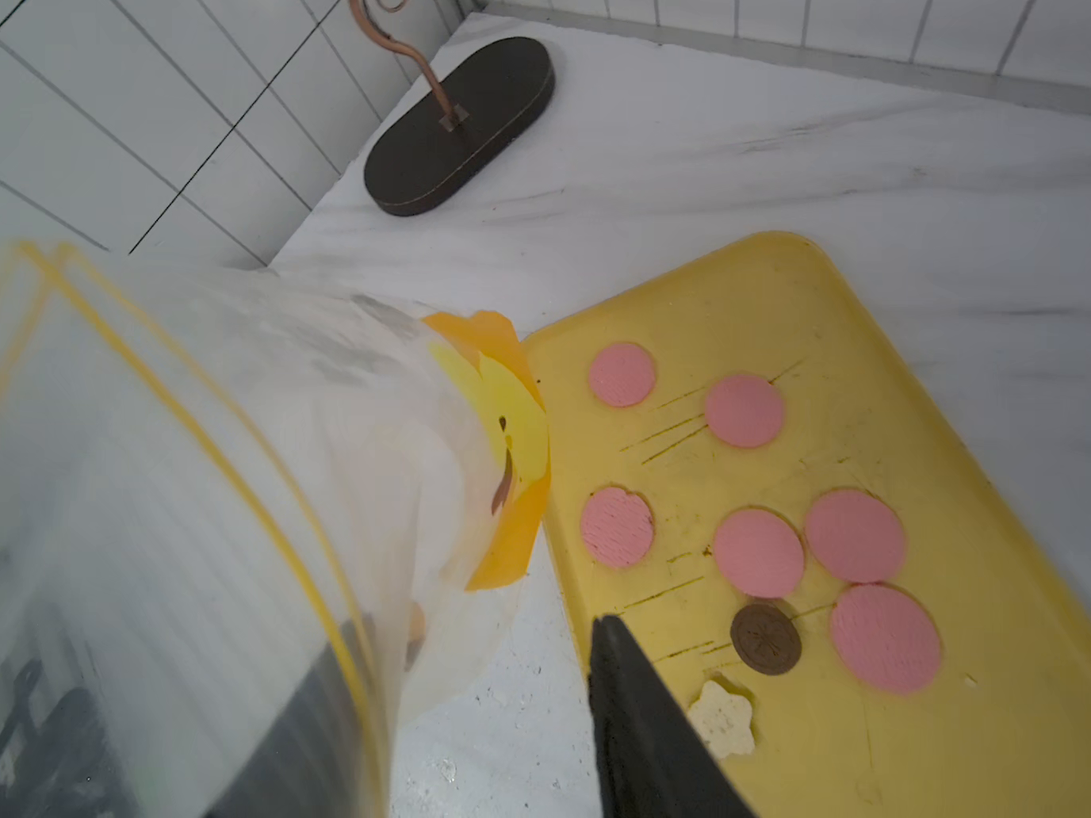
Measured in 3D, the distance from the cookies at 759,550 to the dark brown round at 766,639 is 40 millimetres.
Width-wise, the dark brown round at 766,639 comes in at 31 millimetres.
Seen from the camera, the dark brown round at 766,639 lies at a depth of 272 millimetres.
